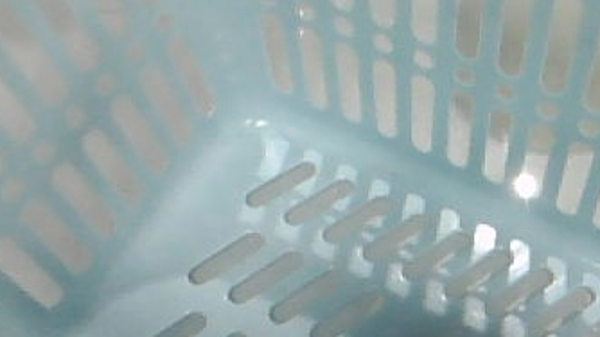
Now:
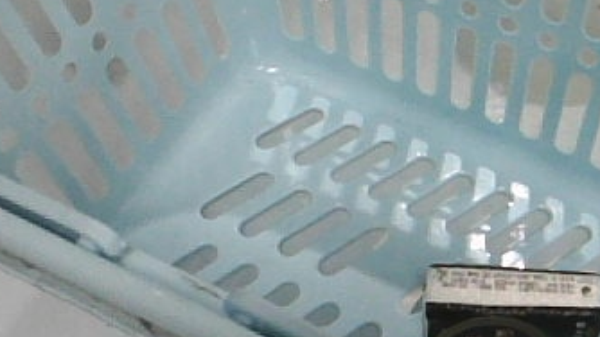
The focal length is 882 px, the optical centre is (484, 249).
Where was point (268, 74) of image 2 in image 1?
[257, 127]
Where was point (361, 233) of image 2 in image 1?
[355, 298]
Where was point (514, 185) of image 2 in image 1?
[514, 243]
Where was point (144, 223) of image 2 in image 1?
[129, 290]
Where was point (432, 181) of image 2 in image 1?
[428, 240]
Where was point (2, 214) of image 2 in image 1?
out of view
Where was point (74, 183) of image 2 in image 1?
[55, 260]
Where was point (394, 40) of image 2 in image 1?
[387, 98]
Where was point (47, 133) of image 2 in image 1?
[23, 216]
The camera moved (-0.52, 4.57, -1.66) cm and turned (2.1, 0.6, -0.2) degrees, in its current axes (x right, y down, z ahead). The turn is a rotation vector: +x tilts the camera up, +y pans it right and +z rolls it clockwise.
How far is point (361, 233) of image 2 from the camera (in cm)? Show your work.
Same point in image 1: (355, 298)
Lens distortion: small
Corrected for the turn = (355, 298) rotated by (-2.1, -0.6, 0.2) degrees = (345, 330)
Shift in y = 330 - 233 = 97 px
Pixels from centre = 330 - 249 = 81 px
Depth = (focal length × move down - pixels from centre × move ahead) / shift = (882 × 4.57 - 81 × (-1.66)) / 97 = (4030.74 - (-134.46)) / 97 = 4165.2 / 97 = 42.9 cm
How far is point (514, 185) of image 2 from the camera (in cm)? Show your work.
Same point in image 1: (514, 243)
Lens distortion: small
Corrected for the turn = (514, 243) rotated by (-2.1, -0.6, 0.2) degrees = (505, 275)
Shift in y = 275 - 185 = 90 px
Pixels from centre = 275 - 249 = 26 px
Depth = (focal length × move down - pixels from centre × move ahead) / shift = (882 × 4.57 - 26 × (-1.66)) / 90 = (4030.74 - (-43.16)) / 90 = 4073.9 / 90 = 45.3 cm
